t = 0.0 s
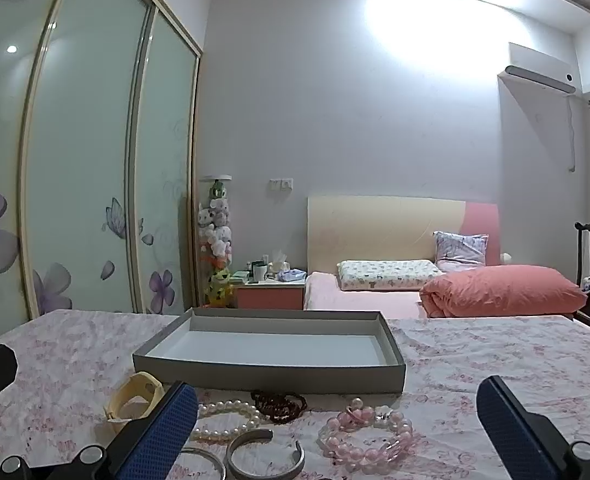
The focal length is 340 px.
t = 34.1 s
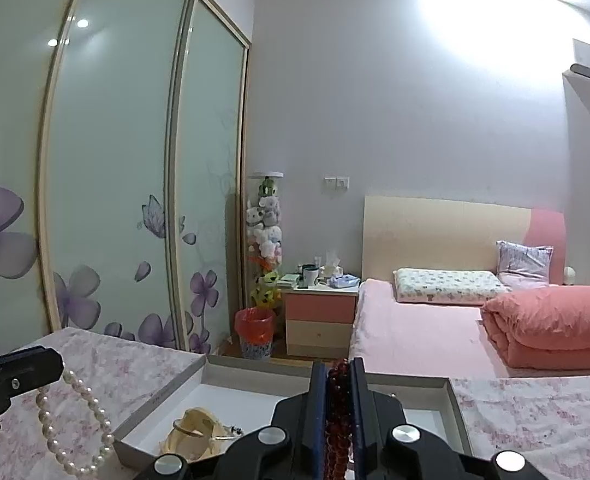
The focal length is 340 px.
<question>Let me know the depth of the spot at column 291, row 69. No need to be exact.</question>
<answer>Approximately 2.3 m.</answer>
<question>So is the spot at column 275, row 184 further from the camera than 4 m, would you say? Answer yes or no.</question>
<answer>no</answer>
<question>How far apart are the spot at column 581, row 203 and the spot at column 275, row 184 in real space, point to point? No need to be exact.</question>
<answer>2.3 m or so.</answer>
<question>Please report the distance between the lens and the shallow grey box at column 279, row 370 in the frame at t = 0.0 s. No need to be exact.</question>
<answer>Estimated at 0.3 m.</answer>
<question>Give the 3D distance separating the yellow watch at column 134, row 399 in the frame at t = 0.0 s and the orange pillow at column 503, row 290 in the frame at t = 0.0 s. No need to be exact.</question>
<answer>roughly 1.3 m</answer>
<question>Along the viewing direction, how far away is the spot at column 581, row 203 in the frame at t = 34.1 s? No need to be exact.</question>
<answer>Close to 1.8 m.</answer>
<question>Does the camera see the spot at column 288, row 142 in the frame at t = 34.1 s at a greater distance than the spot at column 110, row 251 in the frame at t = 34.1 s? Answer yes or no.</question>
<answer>yes</answer>
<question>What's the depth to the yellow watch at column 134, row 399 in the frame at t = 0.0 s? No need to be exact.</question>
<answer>It's roughly 0.3 m from the lens.</answer>
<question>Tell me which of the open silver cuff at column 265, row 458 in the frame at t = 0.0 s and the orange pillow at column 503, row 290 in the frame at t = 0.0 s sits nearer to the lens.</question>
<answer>The open silver cuff is nearer.</answer>
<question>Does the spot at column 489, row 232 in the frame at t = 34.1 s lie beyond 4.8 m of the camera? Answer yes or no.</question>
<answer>no</answer>
